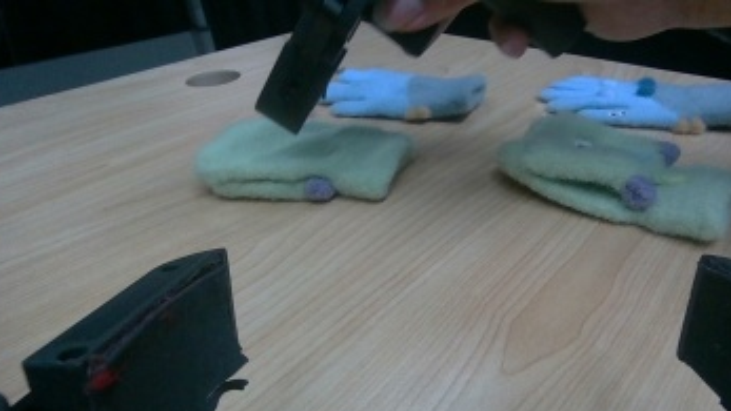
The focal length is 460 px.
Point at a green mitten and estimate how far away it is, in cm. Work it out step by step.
Pixel: (262, 163)
Edge pixels: (199, 155), (403, 165)
Size in the image = sqrt((403 - 199)^2 + (165 - 155)^2) = 204 px
Real size: about 10.9 cm
Distance = focal length * real size / size in the image = 460 * 10.9 / 204 = 24.6 cm
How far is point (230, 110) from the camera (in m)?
0.362
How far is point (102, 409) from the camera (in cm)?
5.8
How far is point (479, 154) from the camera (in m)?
0.285
